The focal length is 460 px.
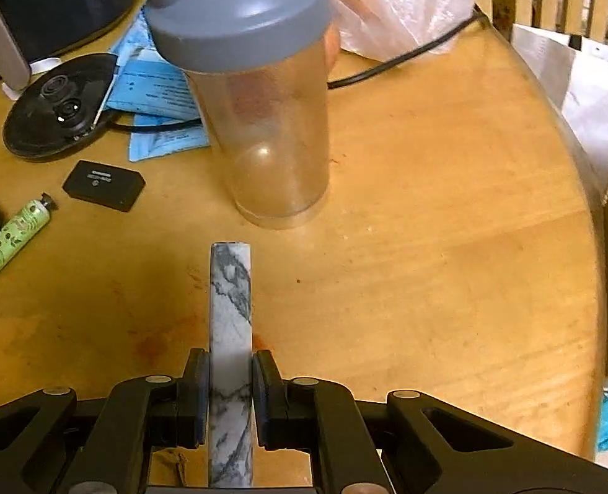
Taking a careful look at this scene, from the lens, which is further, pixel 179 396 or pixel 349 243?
pixel 349 243

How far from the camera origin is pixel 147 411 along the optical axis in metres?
0.08

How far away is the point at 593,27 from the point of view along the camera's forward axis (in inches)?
18.91

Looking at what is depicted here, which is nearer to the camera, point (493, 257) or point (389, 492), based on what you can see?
point (389, 492)

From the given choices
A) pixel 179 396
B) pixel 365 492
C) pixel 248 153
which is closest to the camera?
pixel 365 492

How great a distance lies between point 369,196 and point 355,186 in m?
0.01

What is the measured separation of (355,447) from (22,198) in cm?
38.1

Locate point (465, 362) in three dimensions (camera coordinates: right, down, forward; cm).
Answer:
(9.5, 6.6, 25.5)

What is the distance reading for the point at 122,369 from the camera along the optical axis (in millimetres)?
270

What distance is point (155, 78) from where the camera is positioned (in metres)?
0.35

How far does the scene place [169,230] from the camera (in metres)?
0.32

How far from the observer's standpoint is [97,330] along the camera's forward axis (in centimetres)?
28.3

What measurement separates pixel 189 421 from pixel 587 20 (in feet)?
2.17

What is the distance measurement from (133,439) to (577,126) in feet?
1.65

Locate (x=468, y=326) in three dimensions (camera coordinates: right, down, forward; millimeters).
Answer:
(99, 47, 265)

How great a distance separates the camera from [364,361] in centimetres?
26.0

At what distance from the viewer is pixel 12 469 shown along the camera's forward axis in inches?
2.05

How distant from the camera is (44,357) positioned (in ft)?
0.91

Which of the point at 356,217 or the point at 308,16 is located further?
the point at 356,217

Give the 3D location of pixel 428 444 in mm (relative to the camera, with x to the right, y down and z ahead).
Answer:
(22, 32, 71)

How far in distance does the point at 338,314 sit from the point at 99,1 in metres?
0.38

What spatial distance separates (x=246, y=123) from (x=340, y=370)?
144mm

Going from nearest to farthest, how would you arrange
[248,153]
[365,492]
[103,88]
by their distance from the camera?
[365,492] < [248,153] < [103,88]
